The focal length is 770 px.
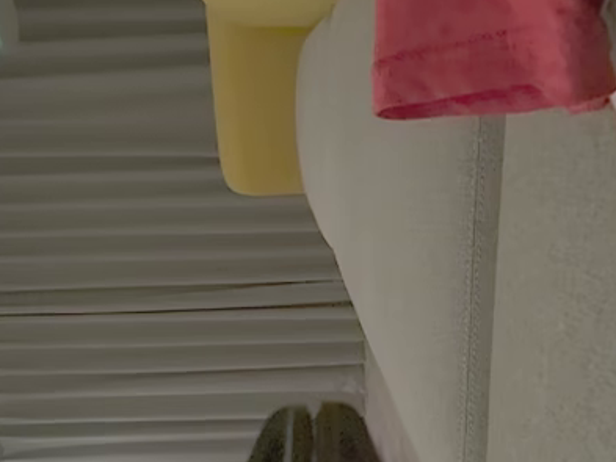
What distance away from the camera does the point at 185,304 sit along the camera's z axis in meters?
3.83

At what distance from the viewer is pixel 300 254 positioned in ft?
12.49

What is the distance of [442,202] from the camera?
2.061 ft

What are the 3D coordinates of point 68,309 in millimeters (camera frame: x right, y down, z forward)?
(-1187, 389, 3817)

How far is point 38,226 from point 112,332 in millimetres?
617

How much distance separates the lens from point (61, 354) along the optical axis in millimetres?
3861

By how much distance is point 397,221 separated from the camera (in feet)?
2.44

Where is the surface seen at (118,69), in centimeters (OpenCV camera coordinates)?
(-84.8, -70.7, 363.0)

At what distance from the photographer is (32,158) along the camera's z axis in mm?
3684

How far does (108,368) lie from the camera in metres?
3.88

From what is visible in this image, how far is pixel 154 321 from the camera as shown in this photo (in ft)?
12.62

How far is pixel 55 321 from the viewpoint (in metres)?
3.83

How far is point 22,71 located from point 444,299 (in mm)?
3369

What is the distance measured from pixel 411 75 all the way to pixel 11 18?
10.593 feet

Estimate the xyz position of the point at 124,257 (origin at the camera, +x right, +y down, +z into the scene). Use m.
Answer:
(-0.888, 0.134, 3.781)

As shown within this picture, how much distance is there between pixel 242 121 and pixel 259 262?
1.02 metres
